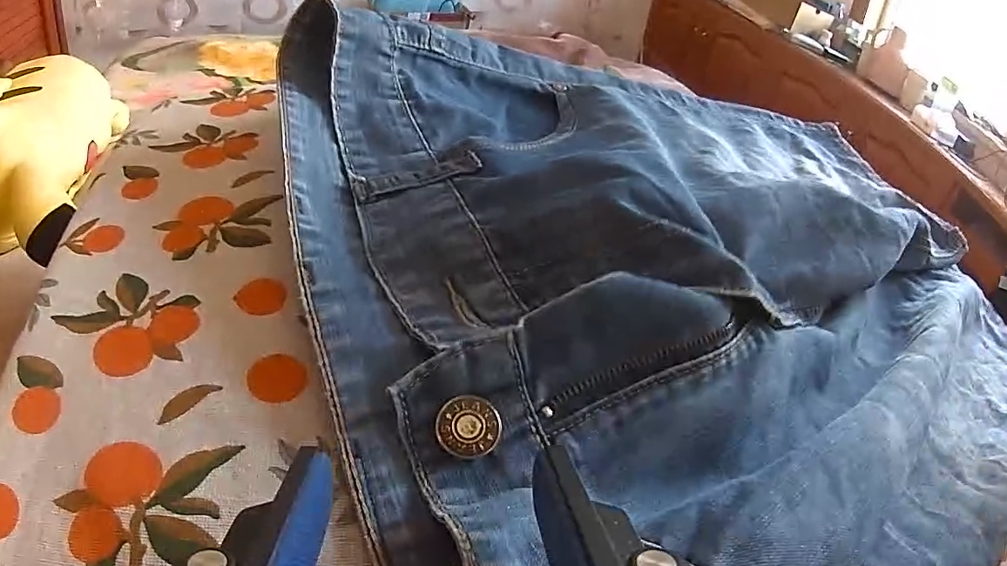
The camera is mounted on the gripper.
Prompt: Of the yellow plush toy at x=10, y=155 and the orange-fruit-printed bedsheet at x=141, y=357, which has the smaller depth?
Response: orange-fruit-printed bedsheet

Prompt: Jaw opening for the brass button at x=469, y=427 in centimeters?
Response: 1.9

